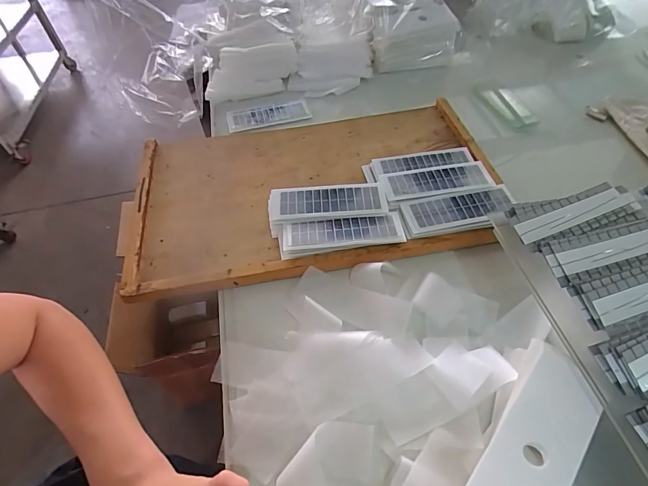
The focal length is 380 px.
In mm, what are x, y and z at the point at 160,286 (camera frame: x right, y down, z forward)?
(-185, 49, 429)

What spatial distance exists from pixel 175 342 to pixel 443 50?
1.044 m

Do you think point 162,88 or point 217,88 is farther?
point 162,88

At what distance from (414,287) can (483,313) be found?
0.260ft

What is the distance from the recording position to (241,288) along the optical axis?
1.481ft

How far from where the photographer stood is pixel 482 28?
86.1 centimetres

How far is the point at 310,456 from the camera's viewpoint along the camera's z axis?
332 mm

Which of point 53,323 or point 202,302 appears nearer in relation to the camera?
point 53,323

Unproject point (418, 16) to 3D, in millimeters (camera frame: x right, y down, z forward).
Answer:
(184, -440, 738)

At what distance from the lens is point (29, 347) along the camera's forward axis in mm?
339

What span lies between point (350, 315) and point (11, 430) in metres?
1.280

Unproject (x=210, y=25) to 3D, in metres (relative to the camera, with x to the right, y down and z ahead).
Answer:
(-0.263, -0.506, 0.883)

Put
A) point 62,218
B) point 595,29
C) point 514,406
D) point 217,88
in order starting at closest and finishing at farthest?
point 514,406, point 217,88, point 595,29, point 62,218

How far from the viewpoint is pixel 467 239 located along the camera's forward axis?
472mm

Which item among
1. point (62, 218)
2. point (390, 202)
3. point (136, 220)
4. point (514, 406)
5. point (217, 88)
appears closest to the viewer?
point (514, 406)

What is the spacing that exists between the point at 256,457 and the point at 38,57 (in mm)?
2790

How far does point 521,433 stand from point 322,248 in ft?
0.850

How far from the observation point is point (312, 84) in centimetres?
72.4

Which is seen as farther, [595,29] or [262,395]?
[595,29]

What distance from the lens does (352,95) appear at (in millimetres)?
737

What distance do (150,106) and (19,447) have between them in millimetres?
1091

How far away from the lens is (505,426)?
0.939ft

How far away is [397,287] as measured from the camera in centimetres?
43.3
